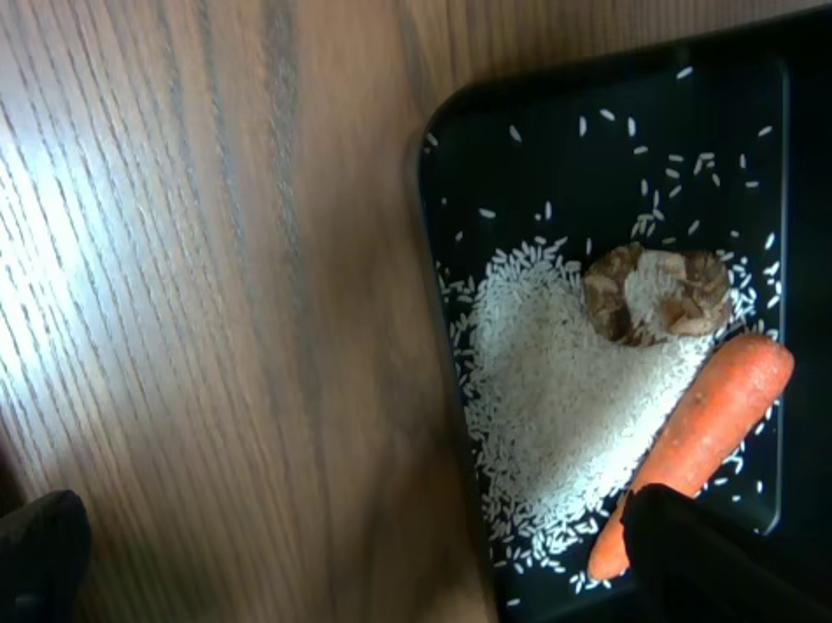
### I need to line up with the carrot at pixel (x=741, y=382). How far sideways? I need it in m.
0.163 m to the right.

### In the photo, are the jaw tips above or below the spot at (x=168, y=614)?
Above.

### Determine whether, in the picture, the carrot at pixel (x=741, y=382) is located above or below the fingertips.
Above.

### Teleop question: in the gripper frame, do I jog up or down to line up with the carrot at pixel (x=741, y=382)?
Down.

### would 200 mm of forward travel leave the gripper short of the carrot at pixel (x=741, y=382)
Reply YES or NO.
NO

